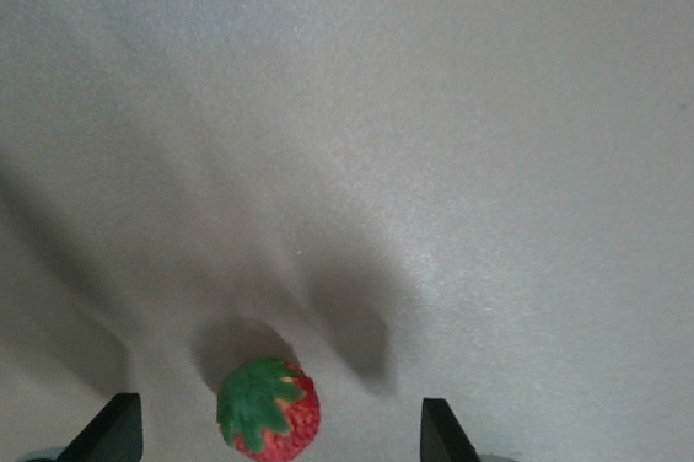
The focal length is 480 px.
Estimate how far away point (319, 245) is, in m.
0.15
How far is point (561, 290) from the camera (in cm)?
16.1
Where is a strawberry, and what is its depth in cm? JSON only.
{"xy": [268, 402], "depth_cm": 14.1}
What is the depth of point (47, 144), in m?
0.14
